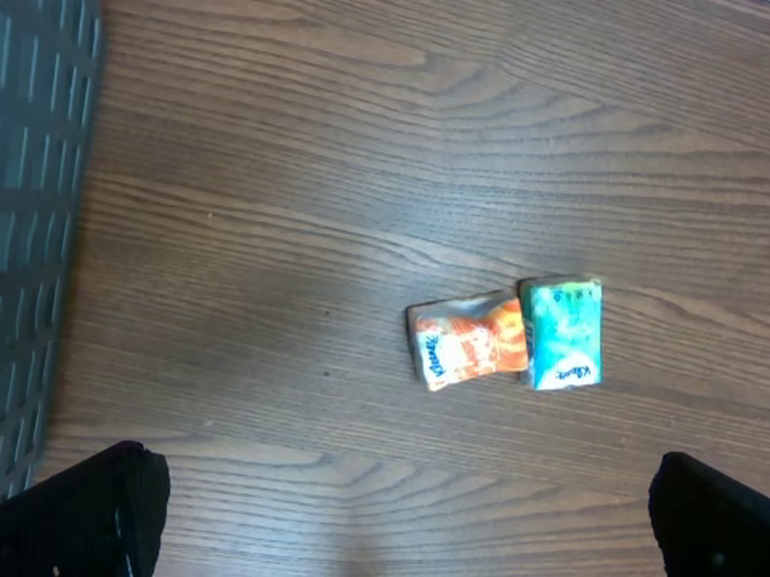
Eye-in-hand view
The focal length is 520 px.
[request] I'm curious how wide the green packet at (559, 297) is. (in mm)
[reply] 51 millimetres
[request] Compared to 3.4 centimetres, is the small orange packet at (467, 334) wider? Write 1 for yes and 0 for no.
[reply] 1
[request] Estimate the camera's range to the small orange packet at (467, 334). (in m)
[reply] 0.341 metres
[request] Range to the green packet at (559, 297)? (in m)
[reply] 0.349 metres
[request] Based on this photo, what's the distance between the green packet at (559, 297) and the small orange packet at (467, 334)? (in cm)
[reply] 6.7 centimetres
